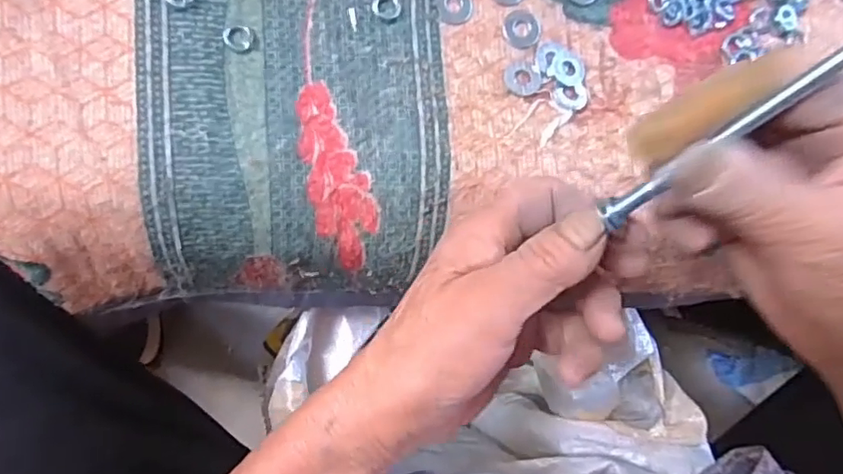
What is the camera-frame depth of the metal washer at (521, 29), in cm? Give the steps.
Opposite edges: (521, 9), (521, 49)
True size parallel to the image plane ≈ 2.0 cm
Apparent size = 49 - 9 = 40 px
Focal length ≈ 580 px
Depth = focal length * true size / apparent size = 580 * 2.0 / 40 = 29.0 cm
